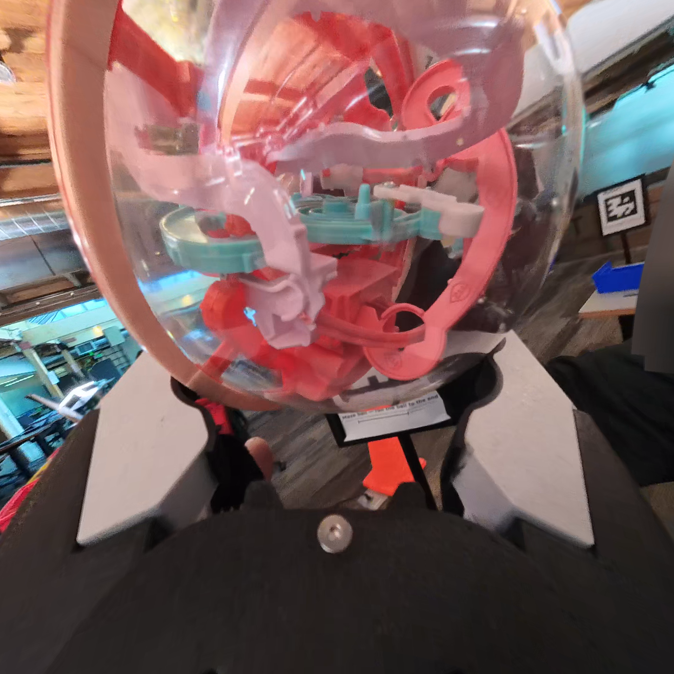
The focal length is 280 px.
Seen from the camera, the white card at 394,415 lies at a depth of 54 cm.
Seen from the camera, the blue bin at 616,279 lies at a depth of 143 cm.
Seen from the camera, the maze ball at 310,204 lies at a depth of 6 cm.
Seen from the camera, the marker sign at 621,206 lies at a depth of 176 cm.
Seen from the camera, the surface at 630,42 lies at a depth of 325 cm.
